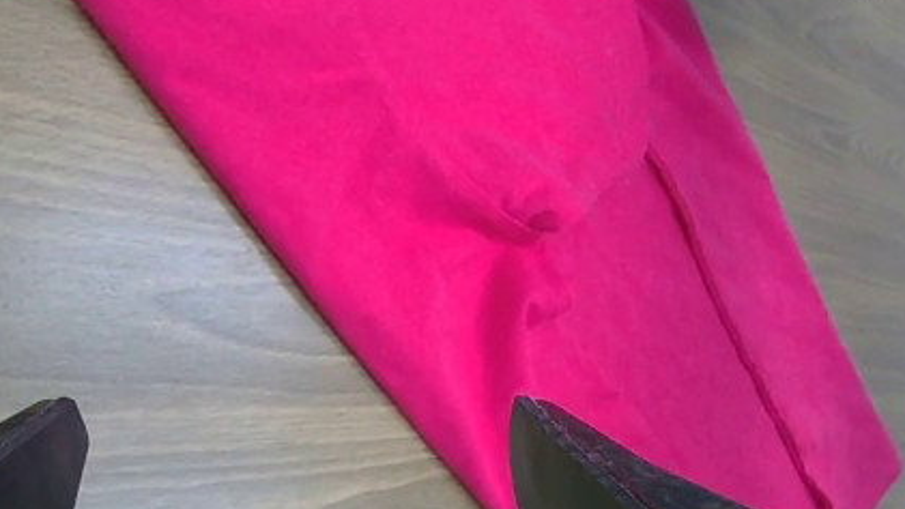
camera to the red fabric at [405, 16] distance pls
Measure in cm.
29.5 cm
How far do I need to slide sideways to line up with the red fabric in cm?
Right 3.4 cm
